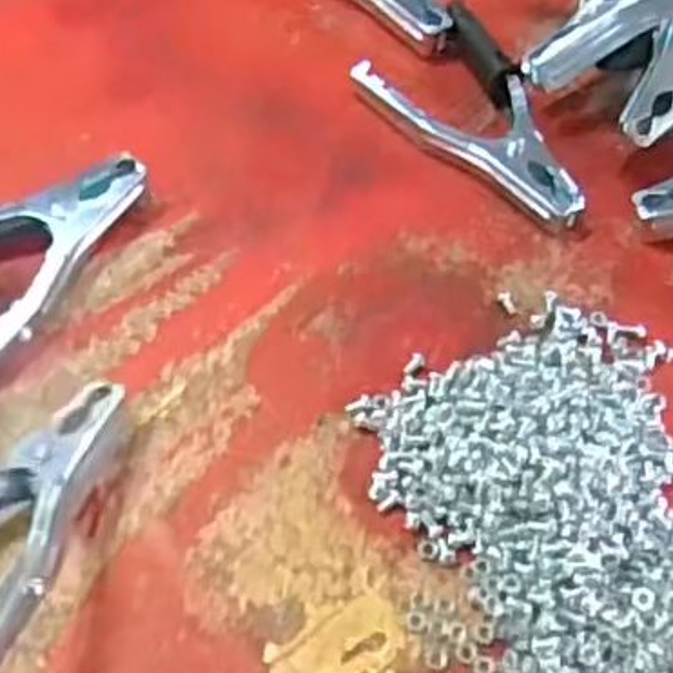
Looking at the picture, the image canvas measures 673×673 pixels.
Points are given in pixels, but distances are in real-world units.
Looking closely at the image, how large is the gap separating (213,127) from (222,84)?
0.030m

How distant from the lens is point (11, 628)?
344 millimetres

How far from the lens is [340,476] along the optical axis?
432 millimetres

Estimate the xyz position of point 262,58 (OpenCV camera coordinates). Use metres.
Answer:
(-0.040, -0.150, 0.552)

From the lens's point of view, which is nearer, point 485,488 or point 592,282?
point 485,488

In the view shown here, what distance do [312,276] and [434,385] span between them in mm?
82

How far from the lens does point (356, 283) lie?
48.3 cm

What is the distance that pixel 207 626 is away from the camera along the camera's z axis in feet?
1.302

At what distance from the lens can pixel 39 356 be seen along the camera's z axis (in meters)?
0.455

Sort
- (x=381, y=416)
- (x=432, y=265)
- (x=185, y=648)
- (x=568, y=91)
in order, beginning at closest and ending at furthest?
(x=185, y=648) → (x=381, y=416) → (x=432, y=265) → (x=568, y=91)

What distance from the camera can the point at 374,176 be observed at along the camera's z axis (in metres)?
0.518

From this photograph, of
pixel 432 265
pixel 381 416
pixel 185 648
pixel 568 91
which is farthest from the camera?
pixel 568 91

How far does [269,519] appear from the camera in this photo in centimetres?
42.1

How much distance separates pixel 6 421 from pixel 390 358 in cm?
16.7

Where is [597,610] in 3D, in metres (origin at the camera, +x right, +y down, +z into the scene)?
(0.100, 0.105, 0.391)

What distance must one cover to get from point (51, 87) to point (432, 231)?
211mm

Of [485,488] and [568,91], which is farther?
[568,91]

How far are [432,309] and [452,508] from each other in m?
0.102

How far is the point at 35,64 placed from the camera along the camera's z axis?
1.771 feet

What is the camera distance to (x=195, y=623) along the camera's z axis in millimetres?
397

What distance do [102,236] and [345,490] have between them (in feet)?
0.560

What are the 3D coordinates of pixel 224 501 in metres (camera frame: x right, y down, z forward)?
(-0.046, 0.068, 0.424)

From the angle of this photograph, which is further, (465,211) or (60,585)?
(465,211)
